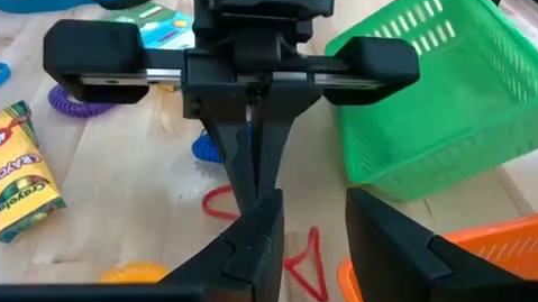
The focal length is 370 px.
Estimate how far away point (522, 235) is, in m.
0.17
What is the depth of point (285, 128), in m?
0.19
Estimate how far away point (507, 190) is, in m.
0.26
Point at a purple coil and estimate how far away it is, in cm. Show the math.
Position in the image: (63, 108)
Edge pixels: (49, 95), (100, 113)
Size in pixels = √((100 − 49)² + (113 − 95)²) = 54 px
Physical size ≈ 4.0 cm
Distance = focal length × physical size ÷ size in pixels = 370 × 4.0 ÷ 54 = 27.4 cm
